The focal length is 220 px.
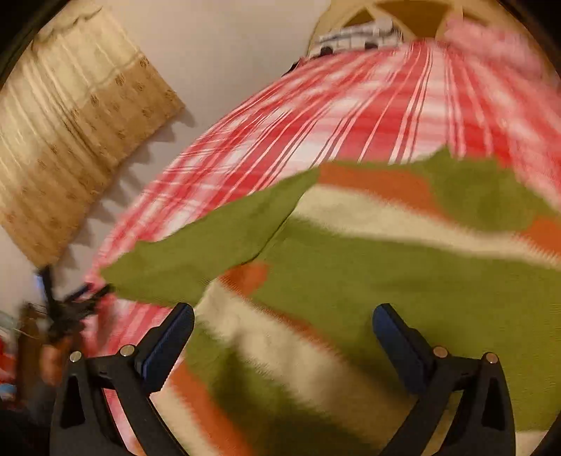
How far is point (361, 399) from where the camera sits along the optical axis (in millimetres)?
89

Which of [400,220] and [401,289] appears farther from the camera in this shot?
[400,220]

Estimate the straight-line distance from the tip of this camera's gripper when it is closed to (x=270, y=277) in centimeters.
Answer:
3.5

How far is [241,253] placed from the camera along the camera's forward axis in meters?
0.192

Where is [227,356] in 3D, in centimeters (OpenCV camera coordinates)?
(-3.9, 7.9, 13.1)

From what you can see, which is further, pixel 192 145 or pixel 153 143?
pixel 153 143

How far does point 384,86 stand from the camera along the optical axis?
34.3cm

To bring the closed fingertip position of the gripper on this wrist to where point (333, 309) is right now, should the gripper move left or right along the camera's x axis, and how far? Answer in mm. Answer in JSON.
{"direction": "right", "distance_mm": 30}

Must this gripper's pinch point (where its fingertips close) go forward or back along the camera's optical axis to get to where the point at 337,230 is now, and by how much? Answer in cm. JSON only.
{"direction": "forward", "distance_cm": 3.2}

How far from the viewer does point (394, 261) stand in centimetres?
12.6

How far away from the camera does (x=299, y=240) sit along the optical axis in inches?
6.74

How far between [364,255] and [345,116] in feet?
0.889

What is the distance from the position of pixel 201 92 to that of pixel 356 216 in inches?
66.22

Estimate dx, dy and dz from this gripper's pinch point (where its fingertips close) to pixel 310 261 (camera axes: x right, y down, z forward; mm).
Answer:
(19, -23, 27)

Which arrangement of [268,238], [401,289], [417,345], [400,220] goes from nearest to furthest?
[417,345], [401,289], [400,220], [268,238]

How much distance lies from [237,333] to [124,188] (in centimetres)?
144.4

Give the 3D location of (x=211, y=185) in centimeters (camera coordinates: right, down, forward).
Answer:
(-12.5, -10.0, 35.3)

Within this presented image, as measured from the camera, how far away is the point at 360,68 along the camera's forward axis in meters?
0.502

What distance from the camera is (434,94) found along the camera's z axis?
254 mm

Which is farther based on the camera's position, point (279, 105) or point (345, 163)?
point (279, 105)

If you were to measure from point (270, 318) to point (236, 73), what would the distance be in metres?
1.943

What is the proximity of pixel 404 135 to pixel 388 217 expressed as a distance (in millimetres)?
153

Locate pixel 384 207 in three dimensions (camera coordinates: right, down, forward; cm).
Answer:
(8.1, -2.8, 15.8)

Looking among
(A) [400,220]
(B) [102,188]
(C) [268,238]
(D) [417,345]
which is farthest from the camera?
(B) [102,188]

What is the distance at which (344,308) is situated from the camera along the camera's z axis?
0.124 metres

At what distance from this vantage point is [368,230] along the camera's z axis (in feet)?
0.496

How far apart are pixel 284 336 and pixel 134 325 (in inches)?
9.15
